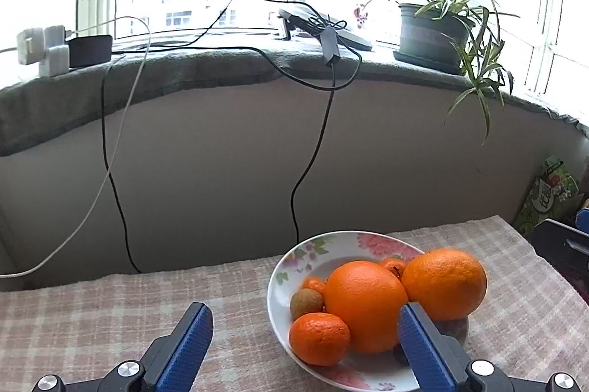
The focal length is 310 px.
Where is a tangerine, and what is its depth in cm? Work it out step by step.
Position in the image: (319, 337)
Edge pixels: (288, 339), (350, 339)
Size in the image = 350 - 288 = 62 px
Actual size ≈ 4.0 cm
Depth = focal length * actual size / size in the image = 310 * 4.0 / 62 = 20.0 cm
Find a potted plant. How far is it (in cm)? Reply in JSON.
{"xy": [437, 34], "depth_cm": 42.1}
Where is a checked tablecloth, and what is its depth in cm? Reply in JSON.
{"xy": [61, 343], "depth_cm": 20.0}
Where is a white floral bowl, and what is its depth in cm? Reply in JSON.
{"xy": [311, 251], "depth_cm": 29.9}
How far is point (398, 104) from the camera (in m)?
0.42
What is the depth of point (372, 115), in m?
0.42
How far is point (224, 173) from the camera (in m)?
0.39
